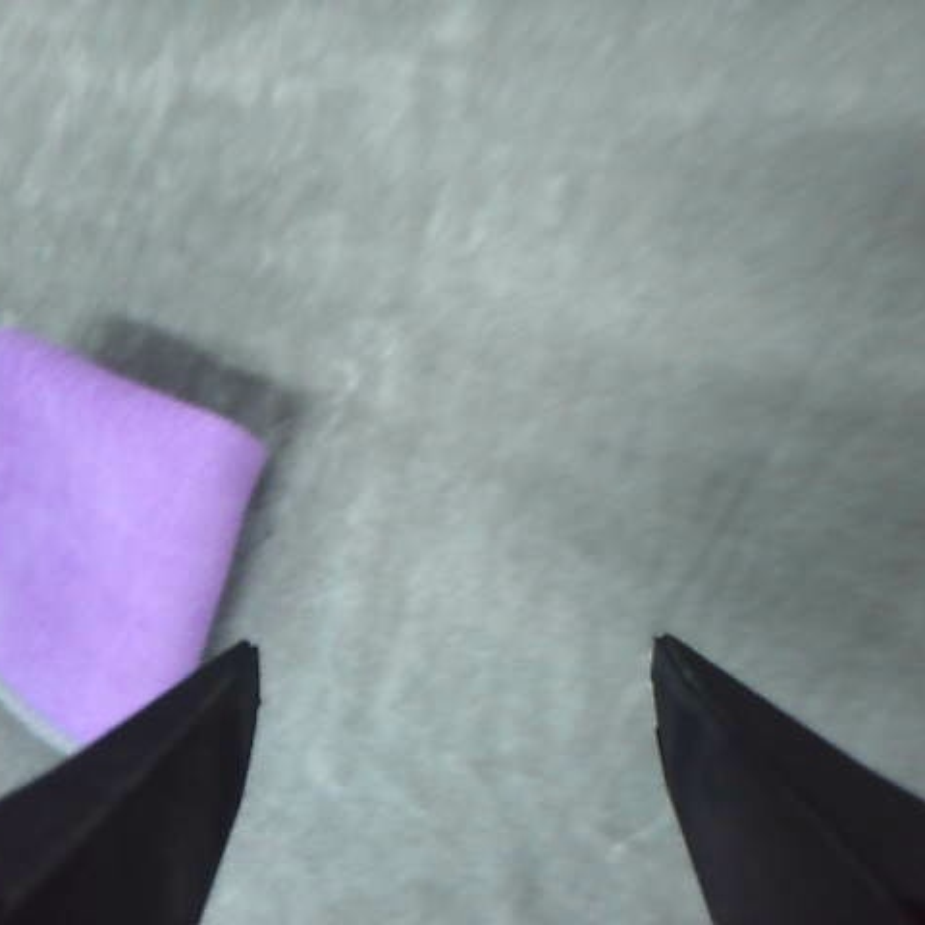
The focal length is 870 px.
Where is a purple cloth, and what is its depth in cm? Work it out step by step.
Pixel: (81, 559)
Edge pixels: (15, 705), (122, 377)
Size in the image = sqrt((122 - 15)^2 + (705 - 377)^2) = 345 px
Real size: about 10.7 cm
Distance = focal length * real size / size in the image = 870 * 10.7 / 345 = 27.0 cm
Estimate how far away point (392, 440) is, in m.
0.276
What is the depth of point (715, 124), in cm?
25.6
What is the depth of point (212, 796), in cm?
10.4
